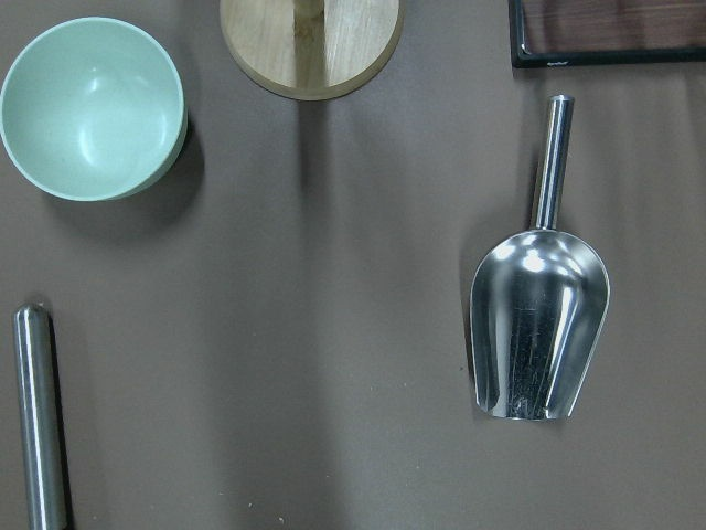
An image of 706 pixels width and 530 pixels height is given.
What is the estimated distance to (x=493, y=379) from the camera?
14.93 inches

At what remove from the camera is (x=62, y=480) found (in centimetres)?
39.2

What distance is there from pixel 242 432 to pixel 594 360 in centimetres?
27.9

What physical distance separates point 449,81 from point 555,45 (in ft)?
0.283

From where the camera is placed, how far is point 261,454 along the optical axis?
0.397 metres

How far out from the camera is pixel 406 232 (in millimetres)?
405

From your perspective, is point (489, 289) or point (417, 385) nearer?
point (489, 289)

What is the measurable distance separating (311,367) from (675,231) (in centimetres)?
30.4

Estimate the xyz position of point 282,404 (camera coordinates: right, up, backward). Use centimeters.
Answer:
(-5.6, -11.1, -39.9)

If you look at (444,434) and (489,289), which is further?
(444,434)

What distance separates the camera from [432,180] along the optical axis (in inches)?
16.02

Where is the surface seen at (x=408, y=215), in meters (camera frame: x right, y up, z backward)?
(0.043, 0.038, -0.406)

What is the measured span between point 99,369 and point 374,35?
0.343 meters

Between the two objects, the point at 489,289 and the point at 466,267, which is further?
the point at 466,267

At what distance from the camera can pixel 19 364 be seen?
389 millimetres

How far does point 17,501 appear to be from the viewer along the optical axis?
400mm

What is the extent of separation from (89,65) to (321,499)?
38.1 cm

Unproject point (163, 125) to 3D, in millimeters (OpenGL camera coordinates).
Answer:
(-153, 111, -409)

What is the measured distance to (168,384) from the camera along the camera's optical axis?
402mm

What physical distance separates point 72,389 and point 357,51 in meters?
0.351

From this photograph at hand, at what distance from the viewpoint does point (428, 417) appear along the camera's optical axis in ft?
1.297
